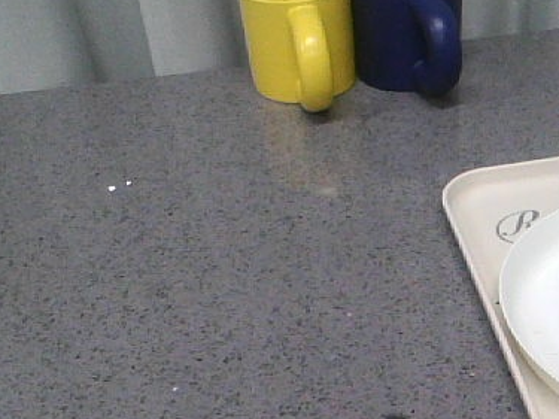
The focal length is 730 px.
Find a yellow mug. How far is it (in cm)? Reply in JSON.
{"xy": [300, 46], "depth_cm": 52.5}
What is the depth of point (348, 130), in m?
0.554
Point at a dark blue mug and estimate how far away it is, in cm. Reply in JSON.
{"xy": [406, 32], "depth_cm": 55.9}
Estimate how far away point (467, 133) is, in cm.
54.0
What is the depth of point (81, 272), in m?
0.441
